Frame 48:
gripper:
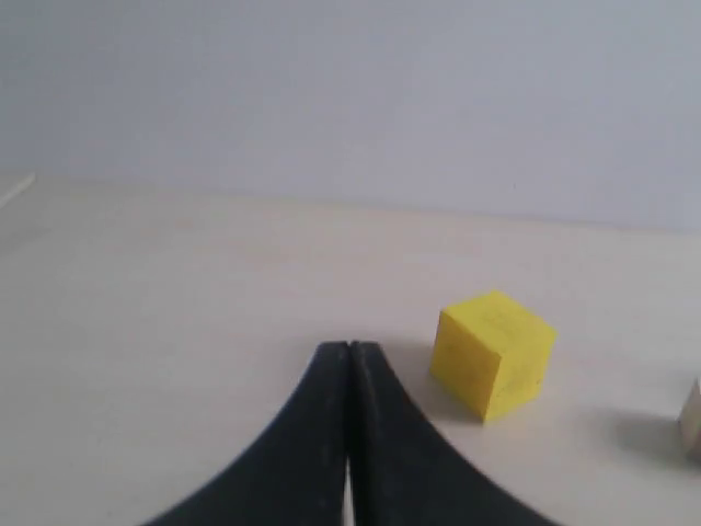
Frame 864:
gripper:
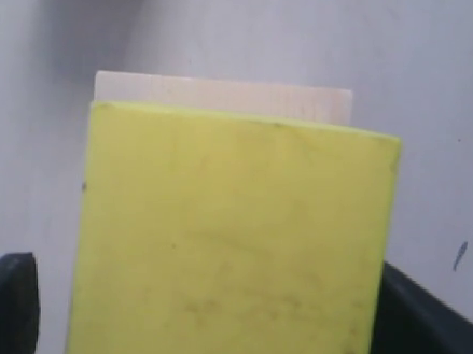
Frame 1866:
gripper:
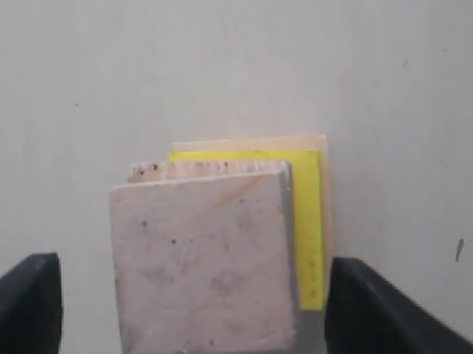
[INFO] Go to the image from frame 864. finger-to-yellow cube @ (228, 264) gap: 0.02 meters
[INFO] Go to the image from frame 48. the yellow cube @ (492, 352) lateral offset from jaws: right by 0.10 meters
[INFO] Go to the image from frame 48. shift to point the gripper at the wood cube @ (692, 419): right by 0.24 meters; down by 0.18 meters
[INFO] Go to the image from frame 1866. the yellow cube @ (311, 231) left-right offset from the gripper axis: right by 0.04 meters
